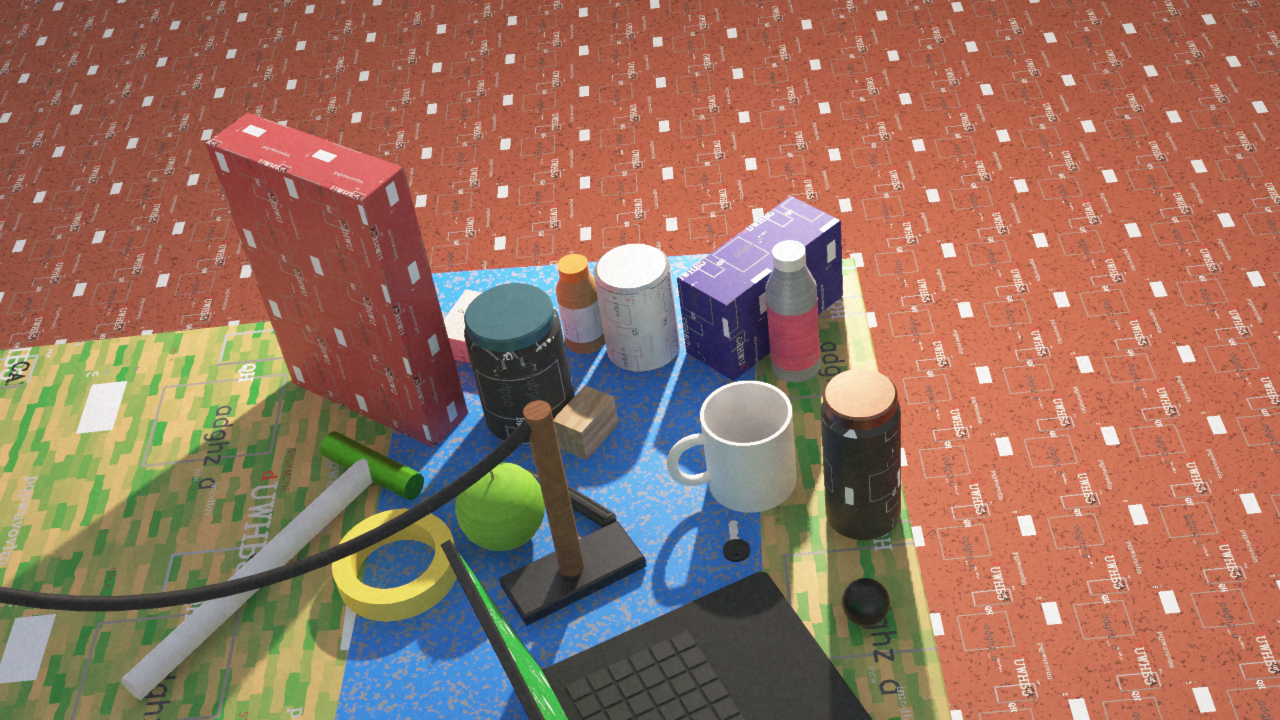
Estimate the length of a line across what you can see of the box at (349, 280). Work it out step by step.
Physical span: about 31.7 cm
Edges: (294, 129), (406, 435)
Span in the image = sqrt((406 - 294)^2 + (435 - 129)^2) = 326 px
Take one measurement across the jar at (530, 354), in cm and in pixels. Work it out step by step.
Physical span: about 8.6 cm
Edges: (473, 369), (564, 346)
Span in the image = sqrt((564 - 473)^2 + (369 - 346)^2) = 94 px
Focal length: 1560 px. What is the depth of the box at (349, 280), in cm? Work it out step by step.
Depth = focal length * physical span / span in the image = 1560 * 31.7 / 326 = 151.7 cm
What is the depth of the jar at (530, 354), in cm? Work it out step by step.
Depth = focal length * physical span / span in the image = 1560 * 8.6 / 94 = 142.7 cm
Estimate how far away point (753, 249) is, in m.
1.516
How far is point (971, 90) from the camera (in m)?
3.088
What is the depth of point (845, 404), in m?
1.273
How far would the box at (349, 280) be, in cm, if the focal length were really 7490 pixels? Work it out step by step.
Depth = focal length * physical span / span in the image = 7490 * 31.7 / 326 = 728.3 cm
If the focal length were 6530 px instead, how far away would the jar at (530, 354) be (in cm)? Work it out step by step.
Depth = focal length * physical span / span in the image = 6530 * 8.6 / 94 = 597.4 cm
